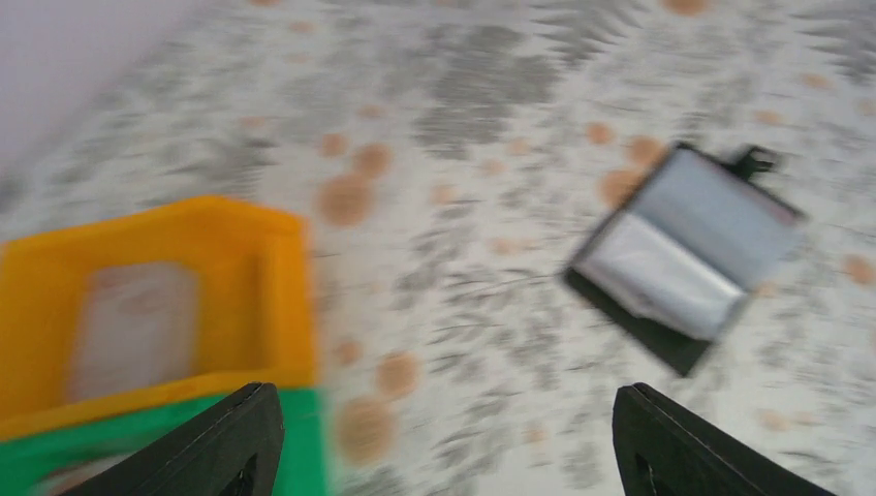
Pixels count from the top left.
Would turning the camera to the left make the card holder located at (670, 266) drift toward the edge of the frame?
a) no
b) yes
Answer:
b)
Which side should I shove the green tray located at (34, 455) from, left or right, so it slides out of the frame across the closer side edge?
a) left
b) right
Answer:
b)
